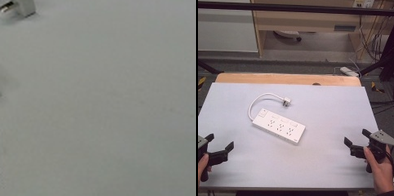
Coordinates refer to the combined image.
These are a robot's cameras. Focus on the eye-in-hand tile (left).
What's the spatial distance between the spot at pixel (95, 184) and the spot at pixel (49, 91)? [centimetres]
10.3cm
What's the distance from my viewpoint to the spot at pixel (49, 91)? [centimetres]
26.6cm
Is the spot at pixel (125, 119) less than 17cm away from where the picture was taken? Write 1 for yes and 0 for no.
0
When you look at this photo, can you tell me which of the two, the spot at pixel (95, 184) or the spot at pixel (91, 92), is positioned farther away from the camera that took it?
the spot at pixel (91, 92)
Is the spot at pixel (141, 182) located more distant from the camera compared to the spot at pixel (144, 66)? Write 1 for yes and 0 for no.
0
